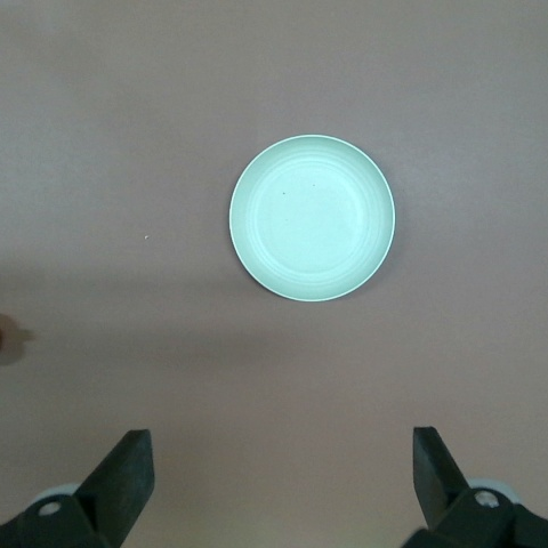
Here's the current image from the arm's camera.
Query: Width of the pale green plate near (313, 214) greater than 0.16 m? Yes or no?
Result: Yes
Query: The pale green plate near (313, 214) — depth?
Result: 0.621 m
